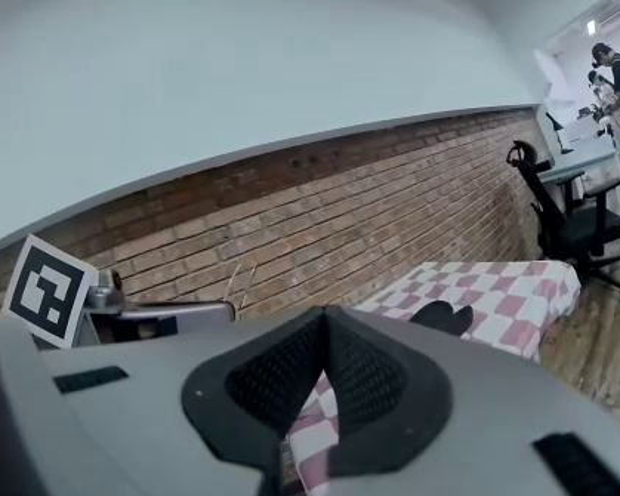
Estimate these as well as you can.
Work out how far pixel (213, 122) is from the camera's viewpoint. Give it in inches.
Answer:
24.8 in
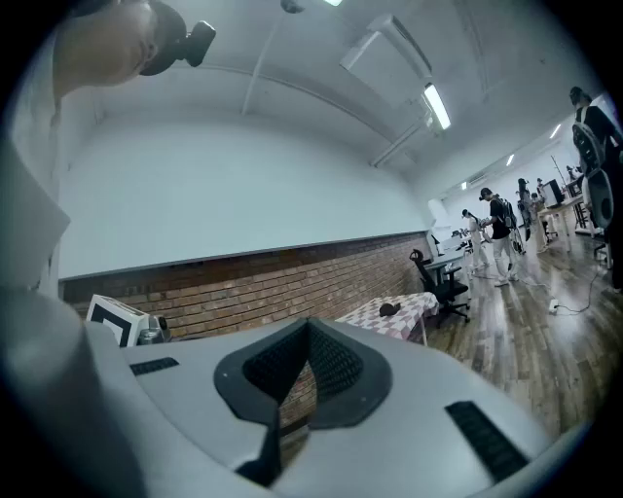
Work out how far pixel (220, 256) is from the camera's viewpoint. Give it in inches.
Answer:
32.2 in
